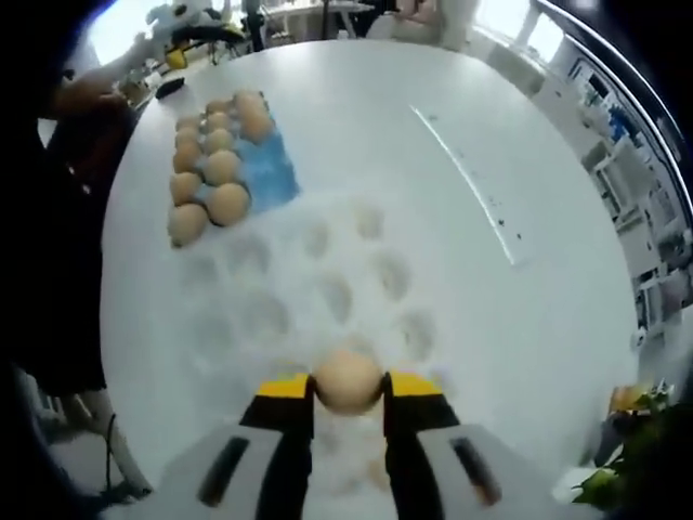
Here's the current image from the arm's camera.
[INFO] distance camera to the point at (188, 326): 17.6 cm
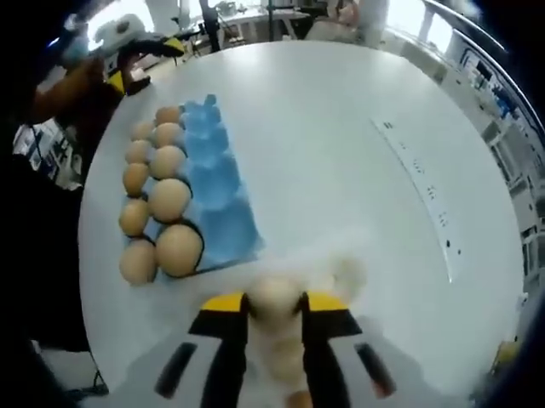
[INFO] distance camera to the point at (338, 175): 18.7 cm
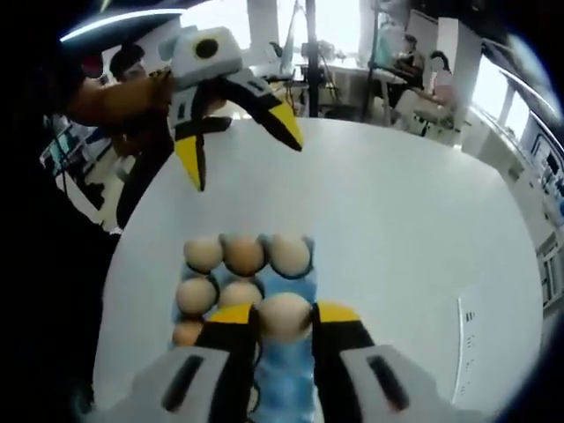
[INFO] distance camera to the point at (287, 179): 29.7 cm
